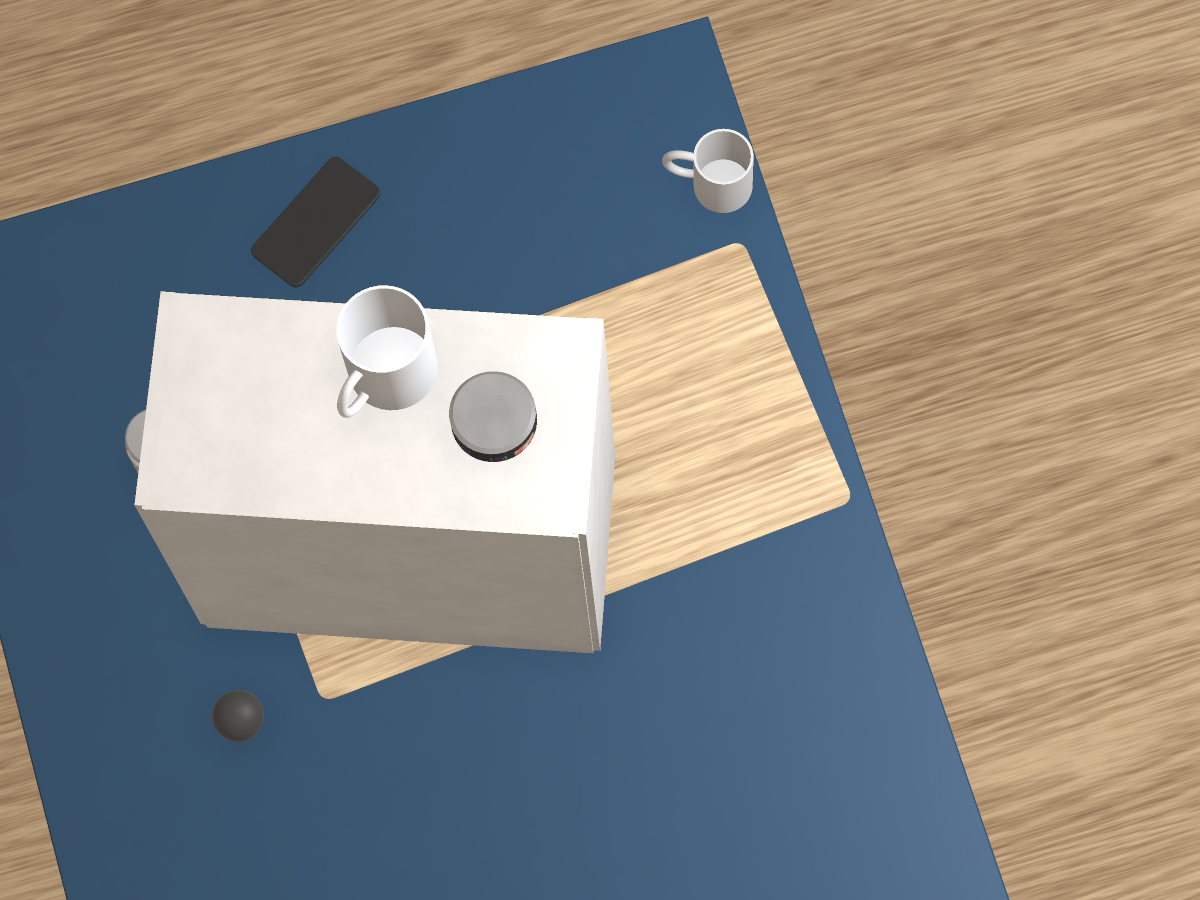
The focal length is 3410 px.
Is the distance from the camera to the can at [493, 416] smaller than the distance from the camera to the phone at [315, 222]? Yes
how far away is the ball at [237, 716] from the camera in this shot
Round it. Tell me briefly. Approximately 370 centimetres.
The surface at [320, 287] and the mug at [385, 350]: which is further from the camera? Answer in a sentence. The surface at [320, 287] is the farther one.
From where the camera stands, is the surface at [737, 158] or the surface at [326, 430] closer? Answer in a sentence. The surface at [326, 430] is nearer the lens.
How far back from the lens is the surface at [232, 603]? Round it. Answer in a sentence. The depth is 367 centimetres.
